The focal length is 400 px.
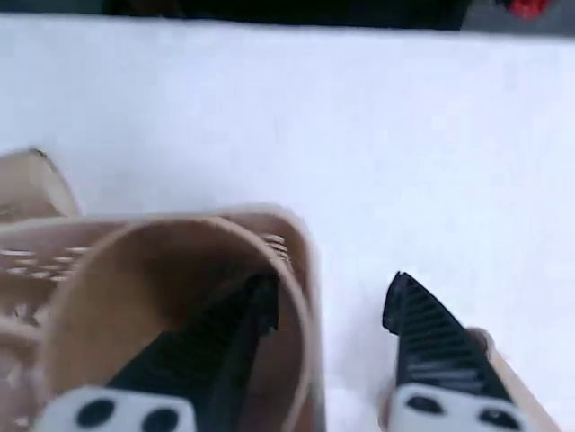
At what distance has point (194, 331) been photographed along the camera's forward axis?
0.101 m

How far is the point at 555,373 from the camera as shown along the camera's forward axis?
0.819 feet

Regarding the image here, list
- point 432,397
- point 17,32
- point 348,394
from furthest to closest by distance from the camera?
1. point 17,32
2. point 348,394
3. point 432,397

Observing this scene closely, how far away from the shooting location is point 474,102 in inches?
12.00

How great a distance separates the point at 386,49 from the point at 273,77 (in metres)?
0.093

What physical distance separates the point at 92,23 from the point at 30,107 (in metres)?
0.090

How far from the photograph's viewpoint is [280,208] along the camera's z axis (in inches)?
11.52

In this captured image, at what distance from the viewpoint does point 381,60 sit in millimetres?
321

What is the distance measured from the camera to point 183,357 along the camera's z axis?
9.2cm

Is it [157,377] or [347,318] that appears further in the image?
[347,318]

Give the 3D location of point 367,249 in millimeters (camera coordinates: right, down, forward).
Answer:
(48, 23, 279)

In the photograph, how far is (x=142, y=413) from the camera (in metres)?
0.074

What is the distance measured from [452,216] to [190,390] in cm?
24.0

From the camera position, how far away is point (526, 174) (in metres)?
0.286

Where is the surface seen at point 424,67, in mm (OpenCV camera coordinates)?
(99, -115, 316)

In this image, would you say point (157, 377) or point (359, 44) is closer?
point (157, 377)

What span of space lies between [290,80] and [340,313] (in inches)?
7.21

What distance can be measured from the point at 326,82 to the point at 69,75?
21.4 cm

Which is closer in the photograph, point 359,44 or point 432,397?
point 432,397

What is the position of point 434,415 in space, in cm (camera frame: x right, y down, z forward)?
(2.5, 3.6, 7.4)

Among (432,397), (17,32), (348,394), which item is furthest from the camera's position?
(17,32)

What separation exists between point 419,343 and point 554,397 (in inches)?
8.33

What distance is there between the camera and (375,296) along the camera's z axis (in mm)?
270
